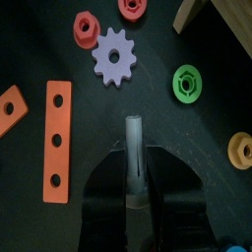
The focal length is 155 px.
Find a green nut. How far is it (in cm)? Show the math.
Location: (187, 83)
Opposite edges: (172, 84), (202, 84)
Apparent span = 202 - 172 = 30 px
Real span ≈ 3.5 cm
Depth = focal length * real span / apparent span = 155 * 3.5 / 30 = 18.1 cm
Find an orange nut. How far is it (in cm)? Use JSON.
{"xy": [241, 148], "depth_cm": 18.1}
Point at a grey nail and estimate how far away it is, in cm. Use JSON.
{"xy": [133, 148], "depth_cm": 11.9}
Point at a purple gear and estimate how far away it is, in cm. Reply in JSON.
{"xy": [116, 57], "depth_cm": 20.5}
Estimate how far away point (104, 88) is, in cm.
20.3
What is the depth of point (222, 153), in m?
0.191
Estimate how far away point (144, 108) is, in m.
0.199
